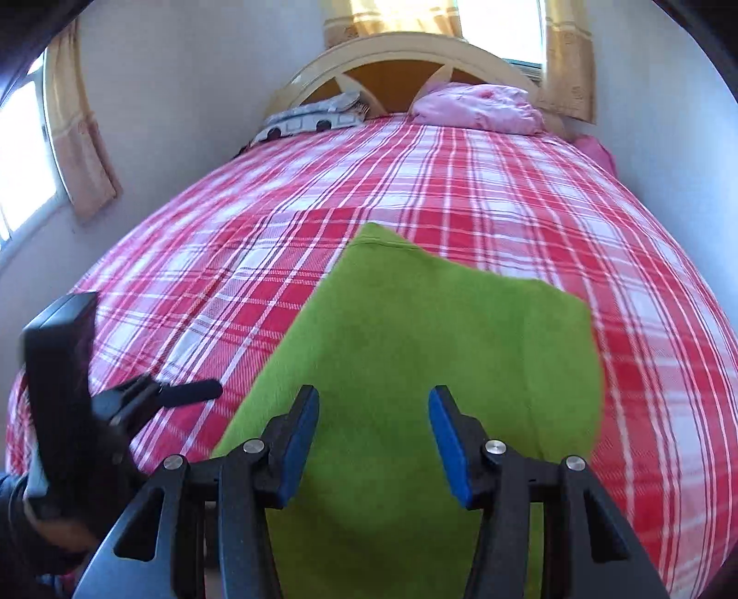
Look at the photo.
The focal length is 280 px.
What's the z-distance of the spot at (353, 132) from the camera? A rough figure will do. ~958 mm
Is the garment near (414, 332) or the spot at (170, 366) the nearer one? the garment near (414, 332)
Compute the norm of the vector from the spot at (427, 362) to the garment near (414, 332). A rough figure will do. ~25 mm
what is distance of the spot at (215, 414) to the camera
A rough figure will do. ~194 mm
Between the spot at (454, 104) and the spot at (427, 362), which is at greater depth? the spot at (454, 104)
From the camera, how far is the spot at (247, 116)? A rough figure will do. ~1445 mm
